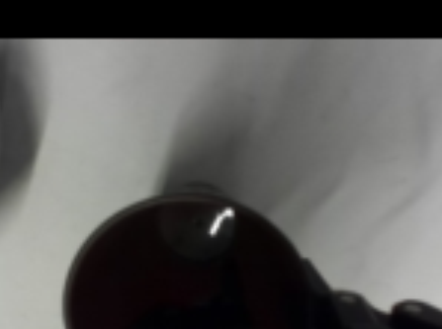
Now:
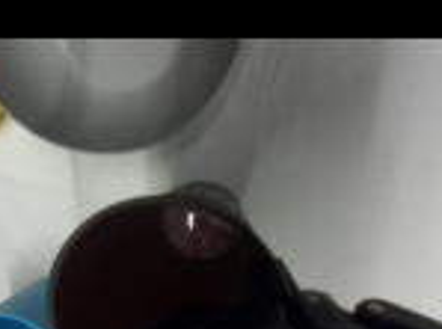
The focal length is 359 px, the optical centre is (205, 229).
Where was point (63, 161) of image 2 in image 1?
out of view
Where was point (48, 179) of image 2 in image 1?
out of view
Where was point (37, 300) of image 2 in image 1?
out of view
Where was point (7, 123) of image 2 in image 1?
out of view
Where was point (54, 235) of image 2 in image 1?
out of view
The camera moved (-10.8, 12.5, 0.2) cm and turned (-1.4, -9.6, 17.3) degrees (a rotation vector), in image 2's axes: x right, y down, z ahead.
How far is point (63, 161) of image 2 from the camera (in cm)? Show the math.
Same point in image 1: out of view, so can't triangulate
Depth ≈ 29.3 cm
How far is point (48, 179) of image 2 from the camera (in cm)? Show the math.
Same point in image 1: out of view, so can't triangulate
Depth ≈ 29.8 cm
